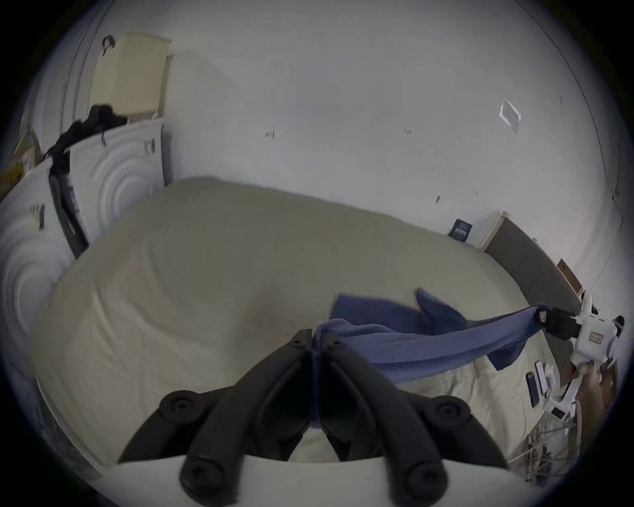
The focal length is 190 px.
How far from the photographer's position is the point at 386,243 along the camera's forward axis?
69.7 cm

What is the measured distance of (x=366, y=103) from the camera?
2.135 feet

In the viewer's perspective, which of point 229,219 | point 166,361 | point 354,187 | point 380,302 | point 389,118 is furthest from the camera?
point 354,187

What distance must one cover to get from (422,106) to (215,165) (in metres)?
1.11

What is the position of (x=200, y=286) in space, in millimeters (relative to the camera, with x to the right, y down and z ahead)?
(-249, 68, 349)

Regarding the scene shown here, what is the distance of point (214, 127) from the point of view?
2.388 feet

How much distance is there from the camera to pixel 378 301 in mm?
423

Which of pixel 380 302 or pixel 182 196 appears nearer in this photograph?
pixel 380 302

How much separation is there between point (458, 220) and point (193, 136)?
1.67 metres

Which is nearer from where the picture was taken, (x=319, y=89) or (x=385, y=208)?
(x=319, y=89)

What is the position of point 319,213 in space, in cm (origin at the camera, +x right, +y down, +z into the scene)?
(0.9, -17.2, 76.9)

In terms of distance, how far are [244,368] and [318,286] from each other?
0.25 m

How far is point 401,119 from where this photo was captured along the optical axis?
0.68 m

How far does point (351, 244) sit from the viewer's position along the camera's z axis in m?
0.62

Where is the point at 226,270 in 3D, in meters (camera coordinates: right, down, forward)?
(-0.210, 0.038, 0.402)

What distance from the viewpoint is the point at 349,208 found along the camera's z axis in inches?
35.92

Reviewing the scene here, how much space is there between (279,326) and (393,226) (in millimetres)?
747

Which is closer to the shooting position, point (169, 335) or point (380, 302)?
point (169, 335)

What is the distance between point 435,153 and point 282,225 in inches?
33.71

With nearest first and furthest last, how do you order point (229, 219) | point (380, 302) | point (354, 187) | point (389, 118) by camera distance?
point (380, 302) < point (229, 219) < point (389, 118) < point (354, 187)

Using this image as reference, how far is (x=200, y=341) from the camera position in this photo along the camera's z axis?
263 mm

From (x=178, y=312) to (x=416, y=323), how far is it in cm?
51.2

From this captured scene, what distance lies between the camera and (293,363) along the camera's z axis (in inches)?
3.04
